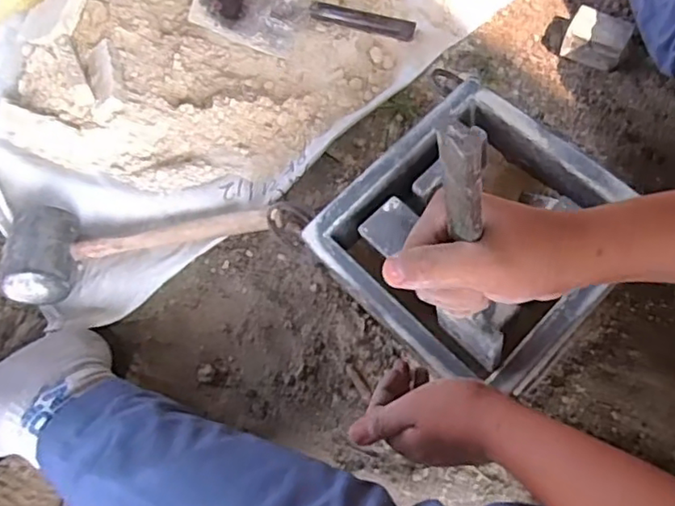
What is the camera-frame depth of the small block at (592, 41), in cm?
77.6
